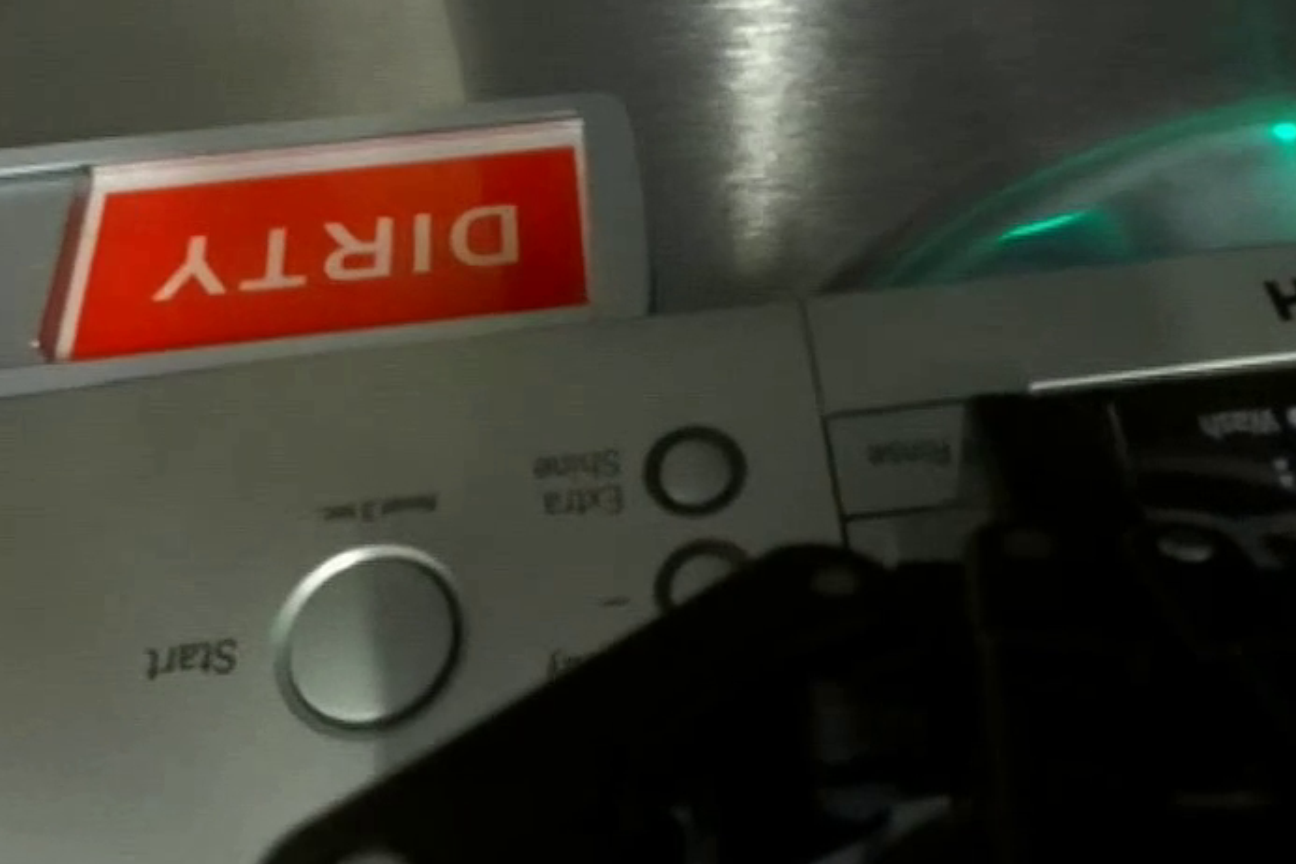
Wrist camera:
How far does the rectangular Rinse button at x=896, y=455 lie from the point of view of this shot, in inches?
approximately 7.1 inches
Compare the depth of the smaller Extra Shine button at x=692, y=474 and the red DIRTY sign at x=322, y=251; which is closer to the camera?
the smaller Extra Shine button
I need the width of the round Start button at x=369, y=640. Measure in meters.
approximately 0.023 meters
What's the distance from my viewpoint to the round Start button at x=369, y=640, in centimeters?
approximately 16.7 centimeters
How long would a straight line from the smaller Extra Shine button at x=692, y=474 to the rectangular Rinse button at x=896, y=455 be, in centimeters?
approximately 2.7 centimeters
